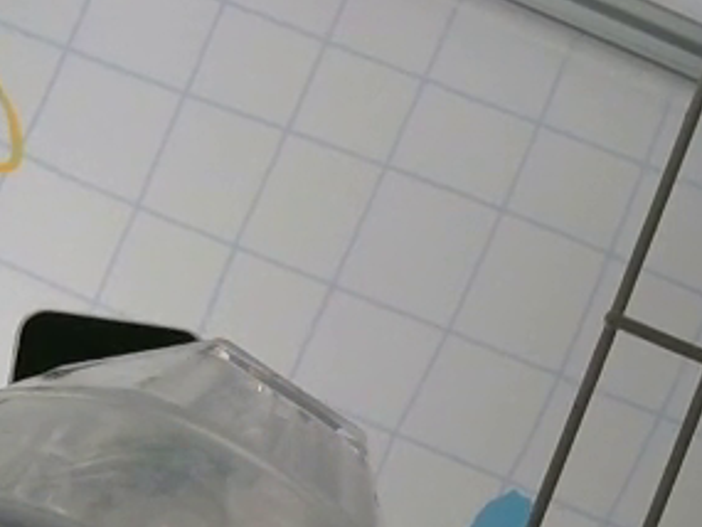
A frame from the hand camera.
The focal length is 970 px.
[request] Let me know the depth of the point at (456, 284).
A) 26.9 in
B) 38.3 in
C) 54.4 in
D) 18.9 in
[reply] A)
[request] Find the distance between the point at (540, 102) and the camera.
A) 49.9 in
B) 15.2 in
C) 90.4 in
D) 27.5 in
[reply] D)
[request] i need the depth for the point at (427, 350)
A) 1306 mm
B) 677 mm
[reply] B)
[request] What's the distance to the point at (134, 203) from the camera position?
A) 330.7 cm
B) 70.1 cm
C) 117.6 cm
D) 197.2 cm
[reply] B)
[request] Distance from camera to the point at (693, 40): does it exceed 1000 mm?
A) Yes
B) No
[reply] B)
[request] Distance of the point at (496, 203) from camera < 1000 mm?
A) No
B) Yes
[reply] B)
